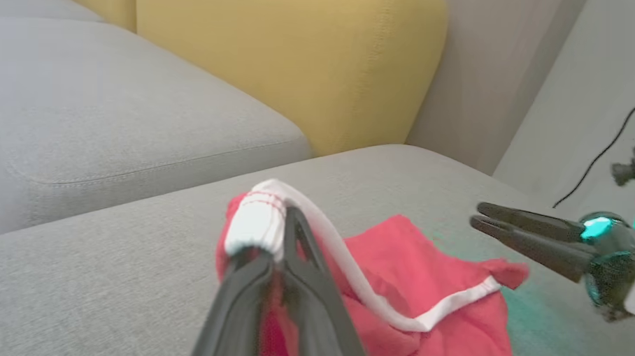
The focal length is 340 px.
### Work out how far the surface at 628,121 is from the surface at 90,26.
Approx. 159 cm.

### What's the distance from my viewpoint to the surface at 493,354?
Approx. 25 cm.

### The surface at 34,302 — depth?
Approx. 21 cm.

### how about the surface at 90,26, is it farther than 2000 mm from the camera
No.

